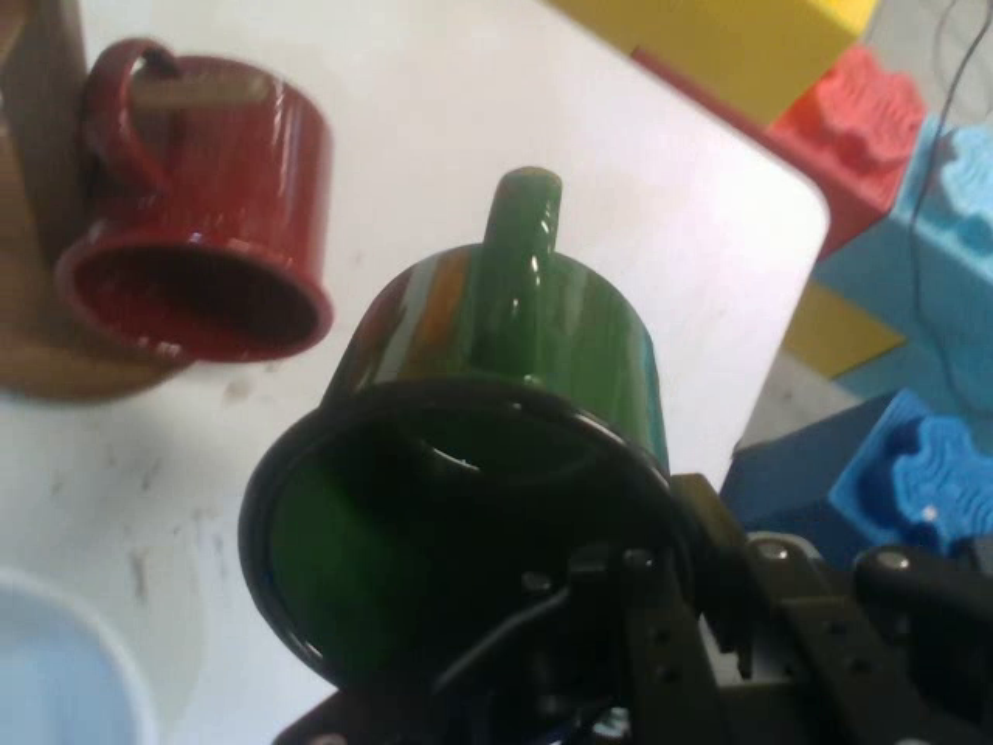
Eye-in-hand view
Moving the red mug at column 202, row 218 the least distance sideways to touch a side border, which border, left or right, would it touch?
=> Left.
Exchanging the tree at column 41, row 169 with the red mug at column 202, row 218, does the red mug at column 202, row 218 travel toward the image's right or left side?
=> Left.
